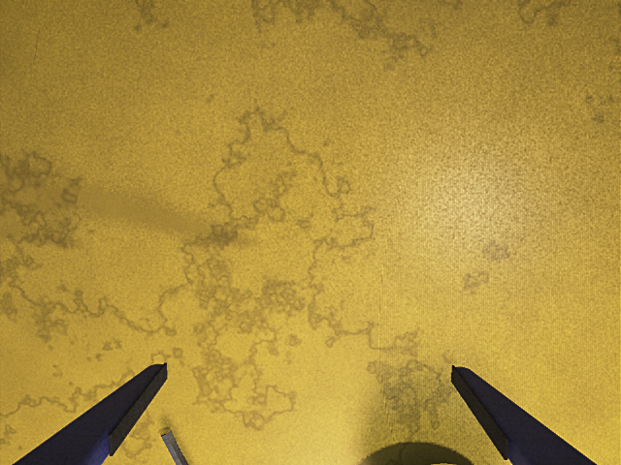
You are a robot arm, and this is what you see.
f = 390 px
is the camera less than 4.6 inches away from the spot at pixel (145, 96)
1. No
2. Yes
1
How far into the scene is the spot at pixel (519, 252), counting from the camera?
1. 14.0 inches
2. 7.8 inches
2
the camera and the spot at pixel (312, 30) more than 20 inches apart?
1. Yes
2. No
2
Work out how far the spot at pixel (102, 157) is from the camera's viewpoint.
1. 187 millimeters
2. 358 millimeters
1
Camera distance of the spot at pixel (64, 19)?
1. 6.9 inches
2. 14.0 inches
1
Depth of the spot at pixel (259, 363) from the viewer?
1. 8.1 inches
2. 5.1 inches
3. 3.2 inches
1
